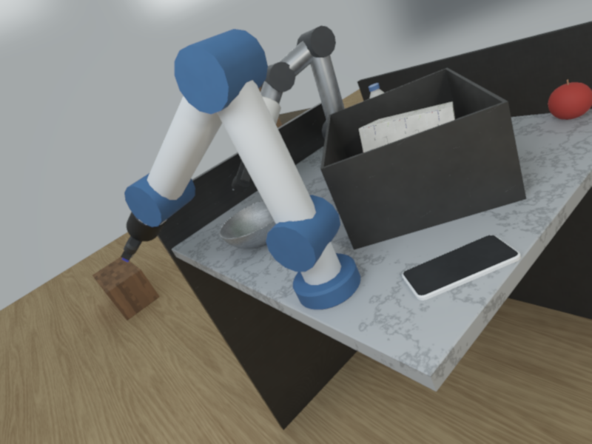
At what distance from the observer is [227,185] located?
1.230 m

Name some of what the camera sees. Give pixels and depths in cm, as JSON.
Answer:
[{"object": "bowl", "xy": [248, 225], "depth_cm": 99.7}, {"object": "phone", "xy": [459, 266], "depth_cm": 56.8}]

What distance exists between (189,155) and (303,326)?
1.012 meters

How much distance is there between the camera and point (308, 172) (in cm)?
124.4

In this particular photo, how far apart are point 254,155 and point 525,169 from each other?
524 millimetres

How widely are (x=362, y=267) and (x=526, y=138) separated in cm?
48.7

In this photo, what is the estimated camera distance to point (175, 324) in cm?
244.8

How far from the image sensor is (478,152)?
0.631m

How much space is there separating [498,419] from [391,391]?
1.159 feet

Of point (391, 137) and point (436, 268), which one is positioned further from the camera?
point (391, 137)

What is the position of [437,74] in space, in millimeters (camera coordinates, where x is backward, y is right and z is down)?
(-946, 338, -352)

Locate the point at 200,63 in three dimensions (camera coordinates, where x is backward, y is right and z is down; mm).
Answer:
(-477, -115, -191)

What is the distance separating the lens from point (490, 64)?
44.32 inches

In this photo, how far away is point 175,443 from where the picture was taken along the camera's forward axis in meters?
1.623

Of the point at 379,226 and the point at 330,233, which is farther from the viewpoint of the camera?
the point at 379,226

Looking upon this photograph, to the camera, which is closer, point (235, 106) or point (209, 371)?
point (235, 106)

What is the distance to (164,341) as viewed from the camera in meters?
2.331

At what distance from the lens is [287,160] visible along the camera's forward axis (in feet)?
1.830
